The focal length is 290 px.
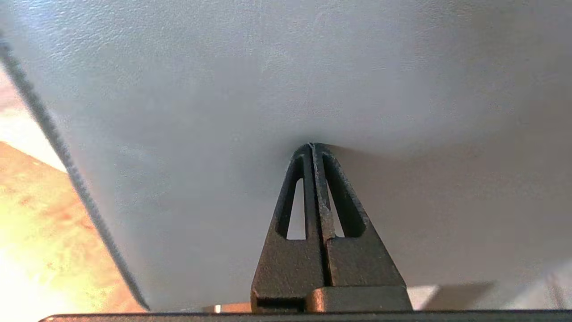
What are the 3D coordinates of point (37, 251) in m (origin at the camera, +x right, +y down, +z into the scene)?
(-0.691, 0.237, 0.789)

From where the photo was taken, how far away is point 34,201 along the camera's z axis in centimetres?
90.5

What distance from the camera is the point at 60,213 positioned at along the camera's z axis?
882 mm

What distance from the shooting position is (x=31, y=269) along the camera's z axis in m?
0.76

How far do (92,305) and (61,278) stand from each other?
12.3 cm

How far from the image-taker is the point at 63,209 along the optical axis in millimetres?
893

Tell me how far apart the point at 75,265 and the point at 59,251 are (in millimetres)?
75

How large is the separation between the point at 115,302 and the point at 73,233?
10.74 inches

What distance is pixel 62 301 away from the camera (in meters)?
0.70

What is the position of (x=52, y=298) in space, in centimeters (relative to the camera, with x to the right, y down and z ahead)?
(-58.3, 32.8, 70.9)

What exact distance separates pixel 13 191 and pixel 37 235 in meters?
0.23

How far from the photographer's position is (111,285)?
2.440 ft

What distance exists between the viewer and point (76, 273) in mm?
755

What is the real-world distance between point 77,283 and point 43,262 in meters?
0.13

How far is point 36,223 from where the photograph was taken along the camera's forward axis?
0.85 metres

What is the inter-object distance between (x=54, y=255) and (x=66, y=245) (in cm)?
3.4

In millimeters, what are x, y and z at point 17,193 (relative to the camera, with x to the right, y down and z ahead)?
(-873, 92, 922)

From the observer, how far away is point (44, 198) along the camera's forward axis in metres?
0.92
